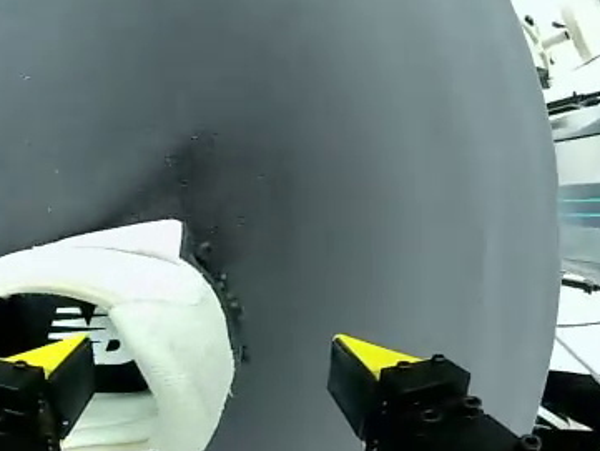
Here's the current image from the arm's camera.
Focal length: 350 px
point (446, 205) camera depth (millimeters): 236
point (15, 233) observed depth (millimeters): 150
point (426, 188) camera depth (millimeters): 230
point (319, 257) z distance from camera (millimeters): 207
